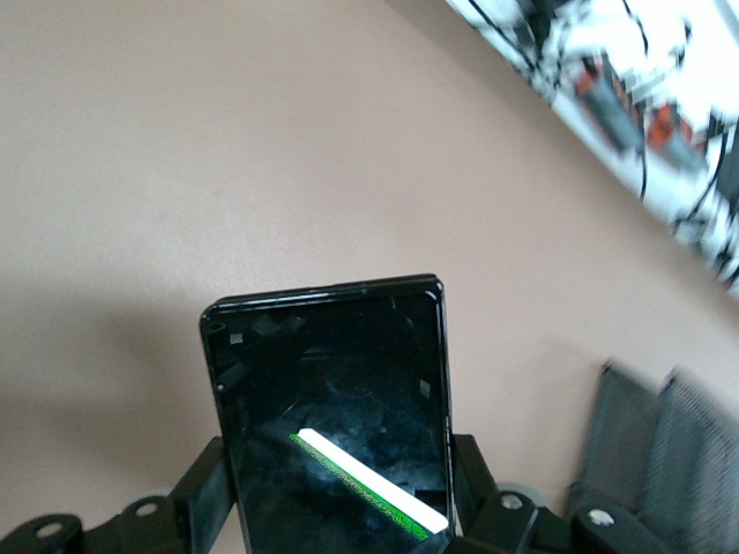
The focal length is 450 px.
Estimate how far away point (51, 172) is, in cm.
23.2
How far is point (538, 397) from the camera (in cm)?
41.8
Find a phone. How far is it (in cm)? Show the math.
Pixel: (329, 375)
Opposite edges: (222, 428), (450, 412)
Apparent size = sqrt((450 - 222)**2 + (428 - 412)**2) = 229 px
Real size ~ 7.0 cm
Depth = focal length * real size / apparent size = 450 * 7.0 / 229 = 13.8 cm
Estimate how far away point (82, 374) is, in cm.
23.8
